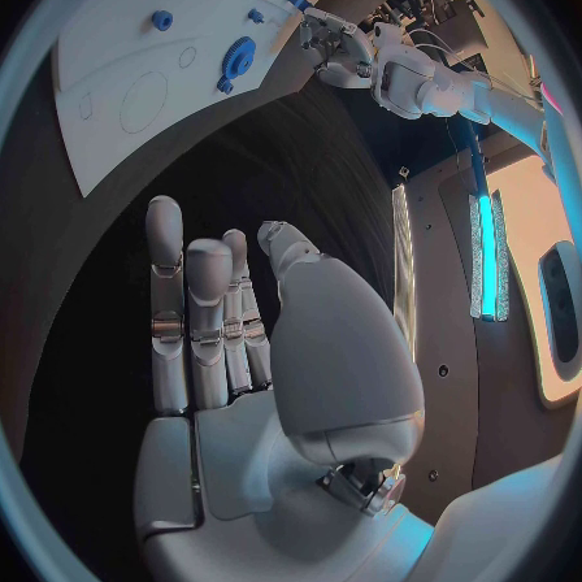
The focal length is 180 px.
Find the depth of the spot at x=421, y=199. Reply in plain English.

2123 millimeters, roughly.

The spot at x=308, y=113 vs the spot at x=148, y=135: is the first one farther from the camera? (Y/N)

Y

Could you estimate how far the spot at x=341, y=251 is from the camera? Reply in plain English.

Approximately 1097 millimeters.

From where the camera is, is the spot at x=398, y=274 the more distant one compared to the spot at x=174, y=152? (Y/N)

Y

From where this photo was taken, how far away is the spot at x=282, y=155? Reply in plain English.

The spot at x=282, y=155 sits about 912 millimeters away.

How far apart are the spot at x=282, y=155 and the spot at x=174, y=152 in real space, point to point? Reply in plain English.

830 millimeters

